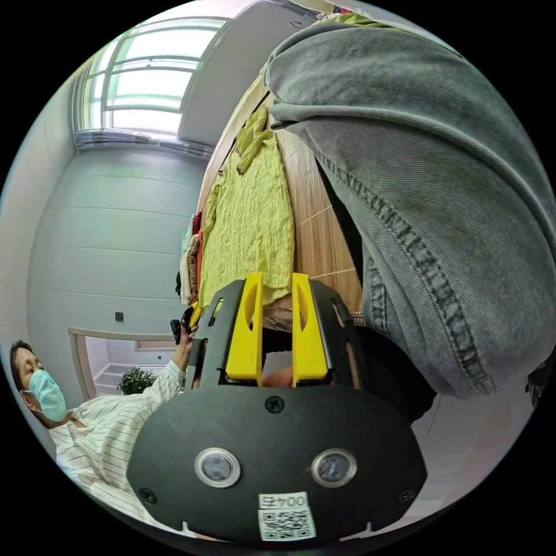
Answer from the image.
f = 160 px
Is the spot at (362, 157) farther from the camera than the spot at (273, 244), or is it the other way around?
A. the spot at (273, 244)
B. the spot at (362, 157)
A
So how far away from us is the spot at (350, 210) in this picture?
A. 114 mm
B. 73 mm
A
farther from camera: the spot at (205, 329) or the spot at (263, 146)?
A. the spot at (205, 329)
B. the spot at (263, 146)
B
